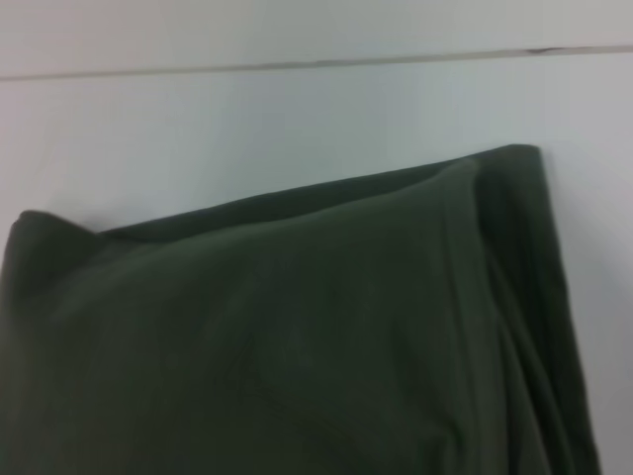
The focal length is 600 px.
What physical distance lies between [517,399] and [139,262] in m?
0.192

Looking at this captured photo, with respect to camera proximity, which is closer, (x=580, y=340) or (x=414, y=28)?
(x=580, y=340)

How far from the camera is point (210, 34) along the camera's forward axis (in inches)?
14.84

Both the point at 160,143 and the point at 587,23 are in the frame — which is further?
the point at 160,143

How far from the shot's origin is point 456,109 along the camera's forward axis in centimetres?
29.4

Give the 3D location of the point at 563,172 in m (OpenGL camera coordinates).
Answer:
(0.104, 0.029, -0.262)

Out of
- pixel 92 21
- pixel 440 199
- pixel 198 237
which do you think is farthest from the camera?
pixel 92 21

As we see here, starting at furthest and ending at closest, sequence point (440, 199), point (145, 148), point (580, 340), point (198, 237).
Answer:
1. point (145, 148)
2. point (198, 237)
3. point (440, 199)
4. point (580, 340)

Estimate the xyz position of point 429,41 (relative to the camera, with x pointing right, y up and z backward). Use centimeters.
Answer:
(5.7, 10.5, -31.9)

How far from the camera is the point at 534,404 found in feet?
0.760

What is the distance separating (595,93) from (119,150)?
258 millimetres

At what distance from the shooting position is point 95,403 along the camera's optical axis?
0.943ft

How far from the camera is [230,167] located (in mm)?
323

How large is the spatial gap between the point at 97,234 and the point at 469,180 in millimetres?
200

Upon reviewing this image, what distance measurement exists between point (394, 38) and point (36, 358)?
25.1cm

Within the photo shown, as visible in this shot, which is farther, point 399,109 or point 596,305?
point 399,109

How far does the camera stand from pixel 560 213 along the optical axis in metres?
0.254

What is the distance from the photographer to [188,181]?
0.328 metres

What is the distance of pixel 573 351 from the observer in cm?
23.0

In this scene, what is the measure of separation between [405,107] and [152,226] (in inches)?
5.78

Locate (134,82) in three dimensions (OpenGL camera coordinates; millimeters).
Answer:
(-119, 99, -380)

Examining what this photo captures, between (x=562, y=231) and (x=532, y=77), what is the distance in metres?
0.083

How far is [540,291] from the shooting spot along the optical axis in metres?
0.243
